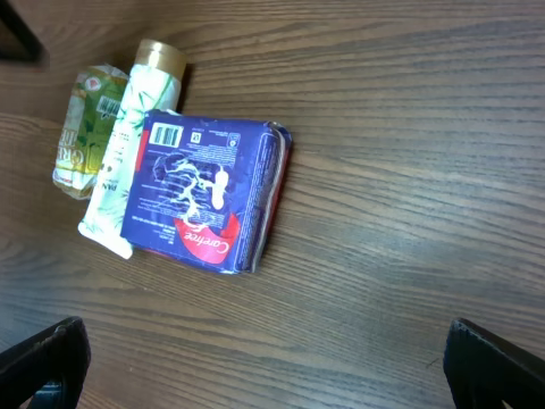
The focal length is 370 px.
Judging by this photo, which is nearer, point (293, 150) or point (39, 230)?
point (293, 150)

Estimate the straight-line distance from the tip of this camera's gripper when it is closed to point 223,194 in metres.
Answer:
0.197

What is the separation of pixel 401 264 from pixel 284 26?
0.239m

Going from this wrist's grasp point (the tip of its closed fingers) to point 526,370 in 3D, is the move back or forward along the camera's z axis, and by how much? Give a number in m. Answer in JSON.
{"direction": "back", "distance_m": 0.027}

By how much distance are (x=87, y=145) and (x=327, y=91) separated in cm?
24.7

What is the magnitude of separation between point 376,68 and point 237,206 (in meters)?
0.165

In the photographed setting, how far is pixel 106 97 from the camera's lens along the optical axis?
0.369 meters

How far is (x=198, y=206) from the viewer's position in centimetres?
29.3

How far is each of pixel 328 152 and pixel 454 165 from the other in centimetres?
9.8

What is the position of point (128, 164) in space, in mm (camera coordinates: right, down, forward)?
(-136, -38, 346)

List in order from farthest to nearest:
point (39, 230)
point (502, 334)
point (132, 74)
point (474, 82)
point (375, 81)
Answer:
1. point (39, 230)
2. point (132, 74)
3. point (375, 81)
4. point (474, 82)
5. point (502, 334)

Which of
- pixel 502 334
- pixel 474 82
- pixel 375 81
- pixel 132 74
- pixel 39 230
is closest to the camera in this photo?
pixel 502 334

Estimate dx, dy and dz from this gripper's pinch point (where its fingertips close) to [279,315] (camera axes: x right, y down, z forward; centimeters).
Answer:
(0.8, 6.1, 22.5)

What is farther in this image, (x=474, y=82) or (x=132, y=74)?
(x=132, y=74)

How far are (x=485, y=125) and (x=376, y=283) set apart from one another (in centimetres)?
14.4

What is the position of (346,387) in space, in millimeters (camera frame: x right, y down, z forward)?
(59, 146, 293)

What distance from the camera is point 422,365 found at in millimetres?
275

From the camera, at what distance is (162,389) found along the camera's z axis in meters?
0.356

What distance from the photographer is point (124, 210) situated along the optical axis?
0.350m

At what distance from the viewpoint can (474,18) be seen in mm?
286

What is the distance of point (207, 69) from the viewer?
1.228ft

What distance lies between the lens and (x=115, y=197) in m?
0.346

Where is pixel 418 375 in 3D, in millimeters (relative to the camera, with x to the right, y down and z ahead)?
(108, 127, 275)

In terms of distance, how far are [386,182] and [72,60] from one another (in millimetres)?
411

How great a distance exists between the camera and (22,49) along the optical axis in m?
0.259

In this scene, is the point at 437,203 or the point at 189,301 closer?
the point at 437,203

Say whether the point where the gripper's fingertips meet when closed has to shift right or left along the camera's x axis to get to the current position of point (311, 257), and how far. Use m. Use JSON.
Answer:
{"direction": "right", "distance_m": 0.035}
